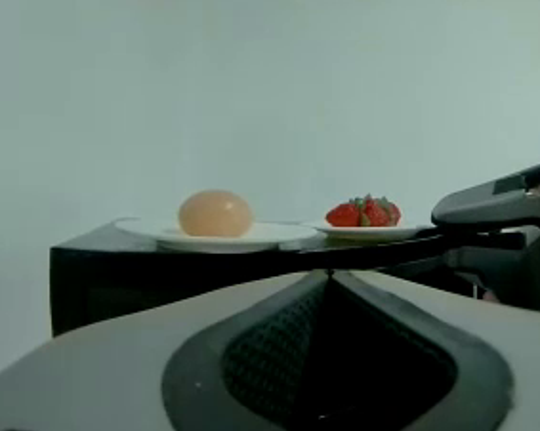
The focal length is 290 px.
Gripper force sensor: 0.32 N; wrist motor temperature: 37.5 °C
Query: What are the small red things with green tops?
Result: They look like strawberries.
Query: Compute the depth of the spot located at (216, 210) in camera coordinates. Tell me briefly.
Result: Somewhere near 8 inches.
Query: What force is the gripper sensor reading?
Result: The gripper force sensor reads 0.32 N.
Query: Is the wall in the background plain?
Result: Yes, it's plain.
Query: Depth estimate for the spot at (483, 117), please. Answer in a sentence.
Result: I'd estimate 35 inches.
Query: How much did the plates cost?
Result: I can't tell what the plates cost from a photo.
Query: Tell me the distance from the viewpoint to the spot at (537, 151). Tell me briefly.
Result: About 34 inches from the camera.
